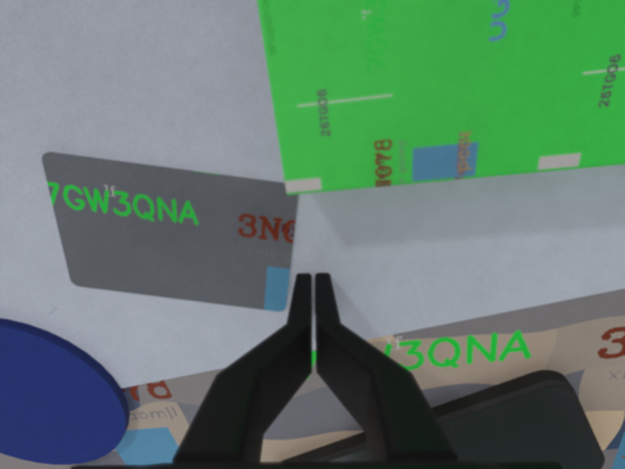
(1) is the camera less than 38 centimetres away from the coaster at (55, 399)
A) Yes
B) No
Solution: A) Yes
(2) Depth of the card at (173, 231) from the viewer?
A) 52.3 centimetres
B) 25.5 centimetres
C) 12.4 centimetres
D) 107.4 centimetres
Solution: C) 12.4 centimetres
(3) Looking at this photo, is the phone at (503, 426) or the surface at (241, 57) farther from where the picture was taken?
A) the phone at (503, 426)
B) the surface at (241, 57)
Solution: A) the phone at (503, 426)
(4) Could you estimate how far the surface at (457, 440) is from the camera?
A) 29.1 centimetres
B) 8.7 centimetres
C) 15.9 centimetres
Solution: C) 15.9 centimetres
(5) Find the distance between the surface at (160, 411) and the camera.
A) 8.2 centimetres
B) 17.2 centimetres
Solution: B) 17.2 centimetres
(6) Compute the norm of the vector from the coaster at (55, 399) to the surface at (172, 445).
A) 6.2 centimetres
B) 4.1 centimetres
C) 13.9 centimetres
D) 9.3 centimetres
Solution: A) 6.2 centimetres
